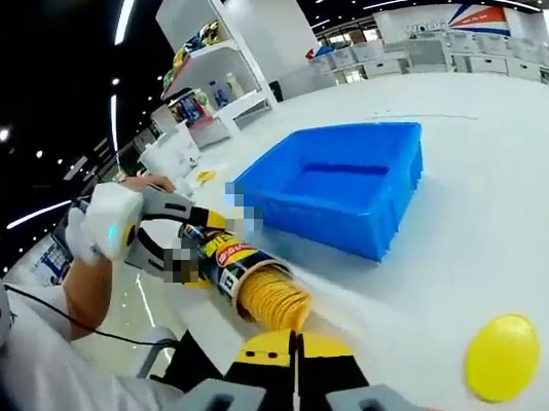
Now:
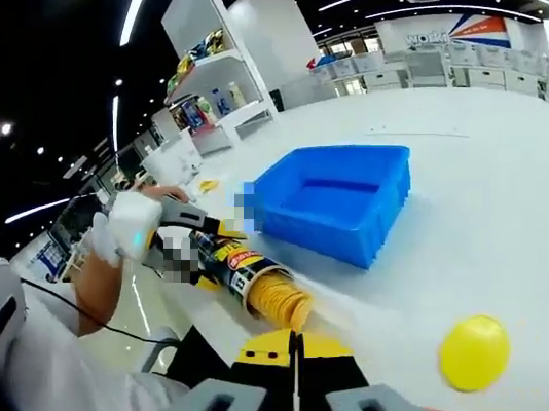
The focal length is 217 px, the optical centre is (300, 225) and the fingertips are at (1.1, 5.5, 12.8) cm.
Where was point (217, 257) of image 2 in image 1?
[205, 252]
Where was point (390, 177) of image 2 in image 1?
[400, 157]
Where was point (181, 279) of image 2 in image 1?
[173, 279]
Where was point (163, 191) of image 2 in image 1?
[147, 181]
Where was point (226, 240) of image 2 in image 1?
[217, 233]
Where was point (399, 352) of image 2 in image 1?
[416, 358]
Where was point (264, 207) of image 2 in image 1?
[262, 193]
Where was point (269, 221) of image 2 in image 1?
[266, 209]
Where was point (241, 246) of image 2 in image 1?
[232, 238]
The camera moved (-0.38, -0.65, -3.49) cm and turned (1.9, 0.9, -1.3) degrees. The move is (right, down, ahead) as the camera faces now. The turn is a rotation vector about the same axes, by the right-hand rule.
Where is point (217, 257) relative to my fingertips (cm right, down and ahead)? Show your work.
Match in image 1: (205, 252)
Lens distortion: small
Corrected for the turn = (205, 252) rotated by (-1.9, -0.9, 1.3) degrees = (200, 257)
Shift in x = 200 - 217 = -17 px
Pixels from centre = 200 - 300 = -100 px
Depth = (focal length × move right - pixels from centre × move ahead) / shift = (217 × (-0.38) - (-100) × (-3.49)) / (-17) = (-82.46 - 349) / (-17) = -431.46 / (-17) = 25.4 cm
Right of the camera ≈ -10.3 cm
Down from the camera ≈ 3.9 cm
From the fingertips = (right, down, depth) - fingertips = (-10.3, 3.9, 25.4) - (1.1, 5.5, 12.8) = (-11.4, -1.6, 12.6) cm
Between the fingers? no
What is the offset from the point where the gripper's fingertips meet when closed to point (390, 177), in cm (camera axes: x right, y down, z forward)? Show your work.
Match in image 1: (400, 157)
Lens distortion: too large to triangulate
Estimated depth ≈ 22.6 cm
Right of the camera ≈ 10.1 cm
Down from the camera ≈ -5.5 cm
From the fingertips = (right, down, depth) - fingertips = (10.1, -5.5, 22.6) - (1.1, 5.5, 12.8) = (9.0, -11.0, 9.8) cm
Between the fingers? no
